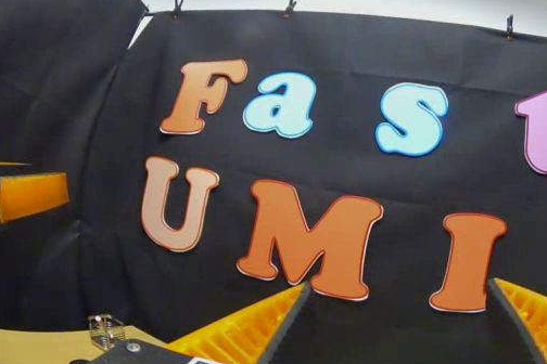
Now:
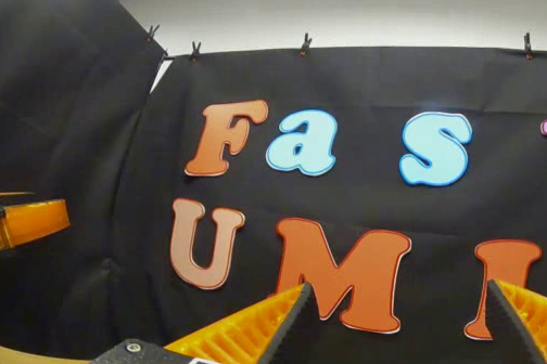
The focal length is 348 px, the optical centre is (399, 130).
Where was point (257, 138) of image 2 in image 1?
[235, 97]
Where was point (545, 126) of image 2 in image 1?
[519, 107]
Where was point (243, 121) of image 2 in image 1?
[222, 80]
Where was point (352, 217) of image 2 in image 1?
[326, 181]
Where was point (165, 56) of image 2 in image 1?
[146, 12]
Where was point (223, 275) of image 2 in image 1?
[194, 237]
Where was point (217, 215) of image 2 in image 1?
[191, 174]
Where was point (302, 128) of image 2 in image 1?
[280, 90]
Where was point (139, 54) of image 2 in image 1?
[120, 10]
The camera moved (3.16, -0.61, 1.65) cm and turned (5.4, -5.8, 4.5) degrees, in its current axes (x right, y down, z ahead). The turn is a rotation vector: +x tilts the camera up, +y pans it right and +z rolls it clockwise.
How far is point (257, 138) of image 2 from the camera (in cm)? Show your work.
Same point in image 1: (235, 97)
Lens distortion: too large to triangulate
Depth ≈ 93.3 cm
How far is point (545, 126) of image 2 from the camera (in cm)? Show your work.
Same point in image 1: (519, 107)
Lens distortion: too large to triangulate
Depth ≈ 82.5 cm
